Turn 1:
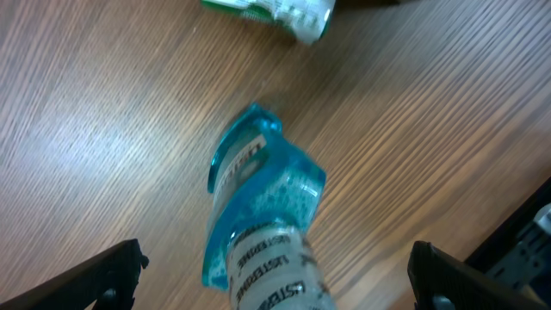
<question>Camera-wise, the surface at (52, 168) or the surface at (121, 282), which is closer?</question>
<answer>The surface at (121, 282)</answer>
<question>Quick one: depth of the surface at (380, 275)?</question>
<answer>330 mm</answer>
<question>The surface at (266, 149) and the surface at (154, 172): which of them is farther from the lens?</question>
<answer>The surface at (154, 172)</answer>
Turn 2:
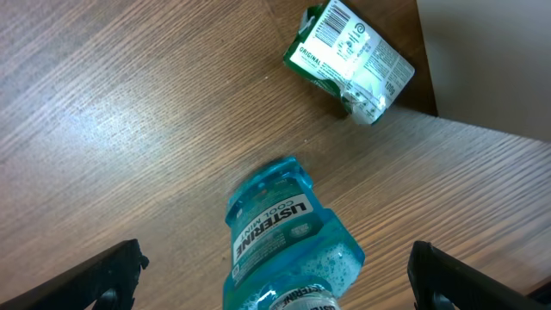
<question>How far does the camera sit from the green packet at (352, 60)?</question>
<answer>199 mm</answer>
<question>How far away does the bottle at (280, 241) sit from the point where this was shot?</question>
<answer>139 mm</answer>
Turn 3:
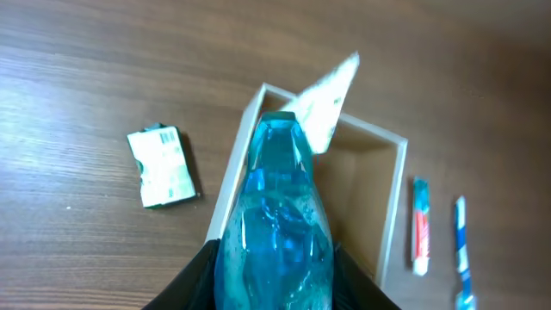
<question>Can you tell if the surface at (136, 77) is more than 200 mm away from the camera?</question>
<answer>Yes</answer>
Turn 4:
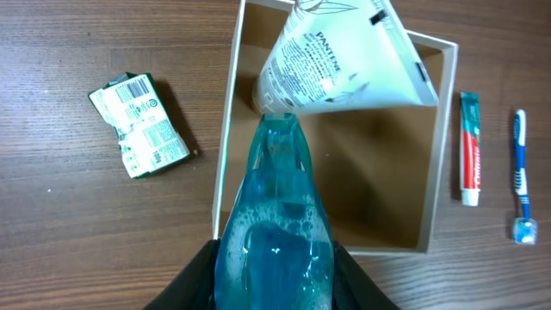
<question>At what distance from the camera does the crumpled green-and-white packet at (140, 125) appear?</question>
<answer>251 mm</answer>
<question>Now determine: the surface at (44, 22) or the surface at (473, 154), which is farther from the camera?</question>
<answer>The surface at (473, 154)</answer>
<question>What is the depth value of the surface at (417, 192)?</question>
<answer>260 mm</answer>
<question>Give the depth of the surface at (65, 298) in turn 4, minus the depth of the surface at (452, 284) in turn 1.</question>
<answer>203 mm</answer>
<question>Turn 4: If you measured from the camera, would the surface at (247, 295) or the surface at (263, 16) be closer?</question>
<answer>The surface at (247, 295)</answer>
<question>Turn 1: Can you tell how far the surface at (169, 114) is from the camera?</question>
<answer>221 mm</answer>
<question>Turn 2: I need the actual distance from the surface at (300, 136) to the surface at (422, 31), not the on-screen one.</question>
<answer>135 mm</answer>
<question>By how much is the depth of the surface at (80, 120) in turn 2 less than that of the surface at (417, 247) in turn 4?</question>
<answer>32 mm</answer>
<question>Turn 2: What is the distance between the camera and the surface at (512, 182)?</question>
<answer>294 mm</answer>
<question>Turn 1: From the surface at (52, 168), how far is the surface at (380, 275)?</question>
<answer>347 mm</answer>
